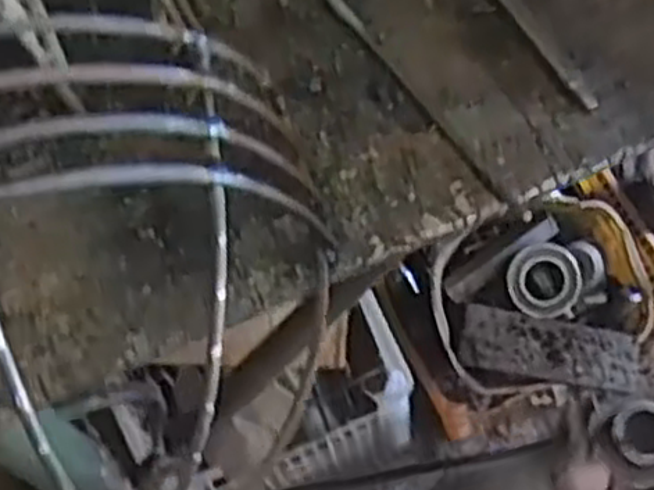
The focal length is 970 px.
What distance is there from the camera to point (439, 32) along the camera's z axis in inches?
19.25

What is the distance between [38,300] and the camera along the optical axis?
43.8 cm

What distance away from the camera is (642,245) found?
1.214m

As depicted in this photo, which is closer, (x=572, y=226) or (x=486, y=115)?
(x=486, y=115)

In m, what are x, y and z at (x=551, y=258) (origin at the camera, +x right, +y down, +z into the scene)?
(0.268, 0.016, 1.140)

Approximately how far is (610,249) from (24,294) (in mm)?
856

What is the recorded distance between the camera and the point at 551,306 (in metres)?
1.140

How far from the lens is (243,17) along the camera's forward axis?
500mm

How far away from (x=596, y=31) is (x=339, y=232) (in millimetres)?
168

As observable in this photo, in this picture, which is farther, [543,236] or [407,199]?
[543,236]

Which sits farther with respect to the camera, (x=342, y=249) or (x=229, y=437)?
(x=229, y=437)

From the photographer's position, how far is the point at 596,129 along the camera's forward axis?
458 mm

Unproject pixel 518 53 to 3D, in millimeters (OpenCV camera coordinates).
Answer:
(95, -95, 479)

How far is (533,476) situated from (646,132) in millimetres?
232

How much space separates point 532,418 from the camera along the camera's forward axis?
1.245 meters

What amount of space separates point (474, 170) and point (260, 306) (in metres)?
0.118

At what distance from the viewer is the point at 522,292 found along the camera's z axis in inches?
44.98

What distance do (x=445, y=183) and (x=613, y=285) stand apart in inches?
30.68

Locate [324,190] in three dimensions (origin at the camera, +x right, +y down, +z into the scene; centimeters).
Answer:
(-0.1, -2.5, 45.1)

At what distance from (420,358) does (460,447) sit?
13.5 centimetres

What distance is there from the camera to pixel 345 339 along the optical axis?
1.095m

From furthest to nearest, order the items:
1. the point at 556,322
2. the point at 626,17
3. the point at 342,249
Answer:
the point at 556,322 > the point at 626,17 > the point at 342,249

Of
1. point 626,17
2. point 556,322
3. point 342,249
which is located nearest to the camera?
point 342,249
